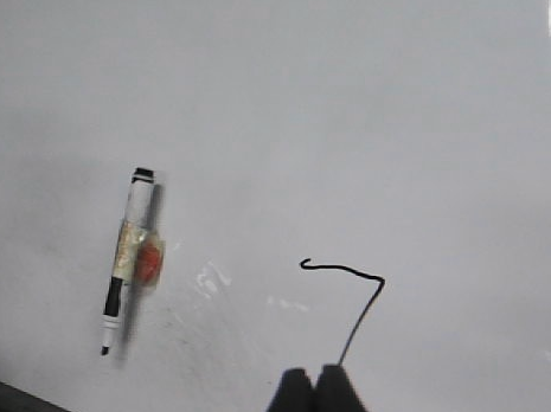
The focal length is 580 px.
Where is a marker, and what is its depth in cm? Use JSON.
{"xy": [133, 232], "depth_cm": 40.4}
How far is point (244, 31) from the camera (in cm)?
41.7
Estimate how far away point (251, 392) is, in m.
0.381
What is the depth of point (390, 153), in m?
0.354
